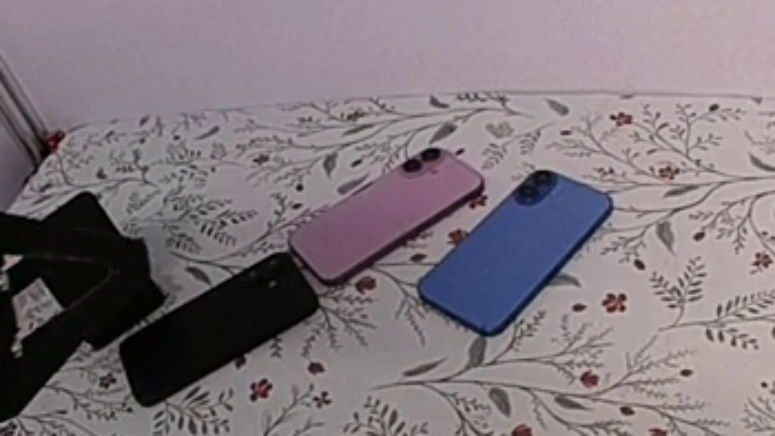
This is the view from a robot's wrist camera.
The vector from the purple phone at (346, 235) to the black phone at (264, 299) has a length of 7.8 centimetres.
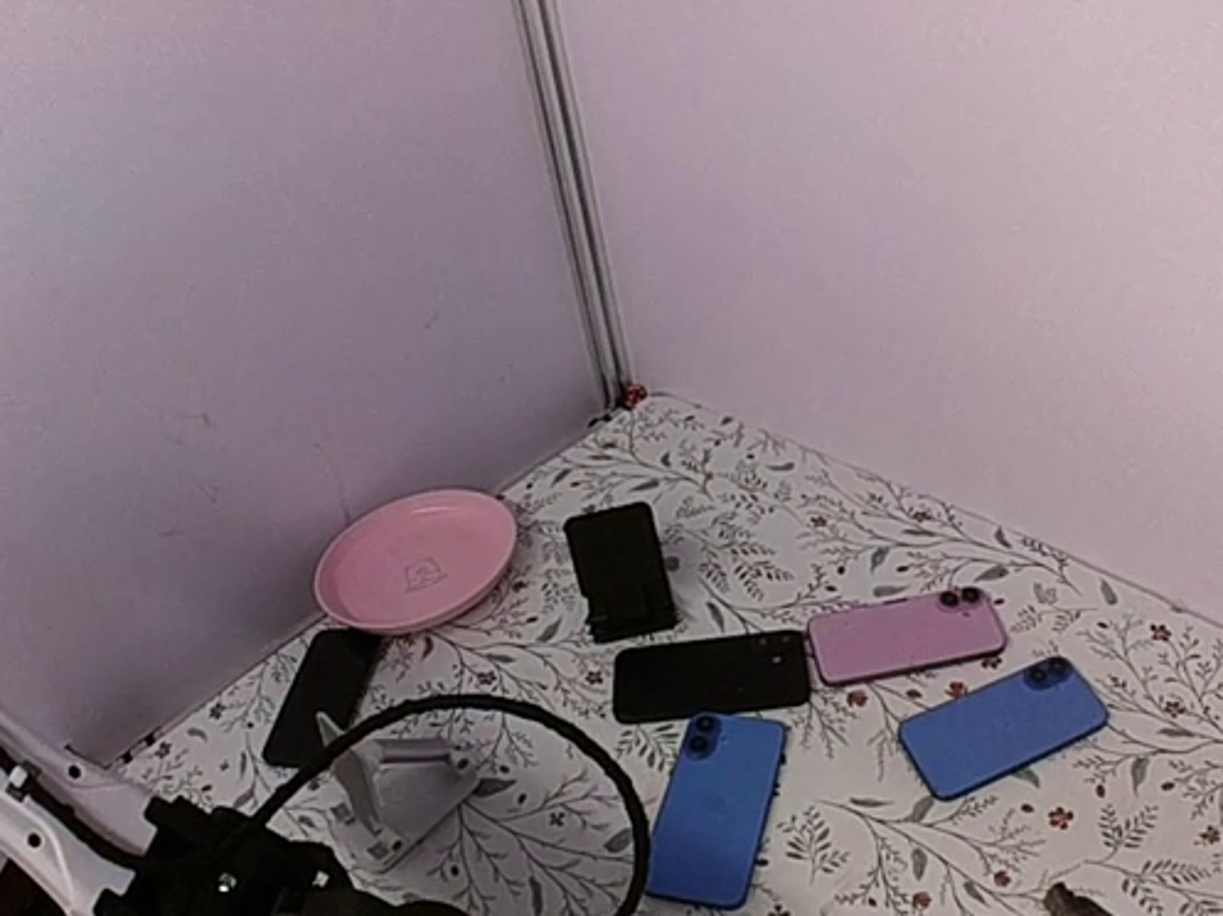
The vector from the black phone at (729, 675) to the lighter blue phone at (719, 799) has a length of 10.6 centimetres.
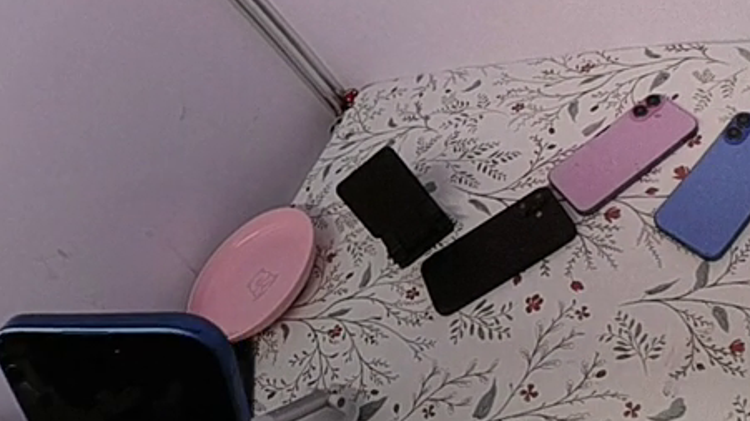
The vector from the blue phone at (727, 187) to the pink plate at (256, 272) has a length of 53.4 centimetres.
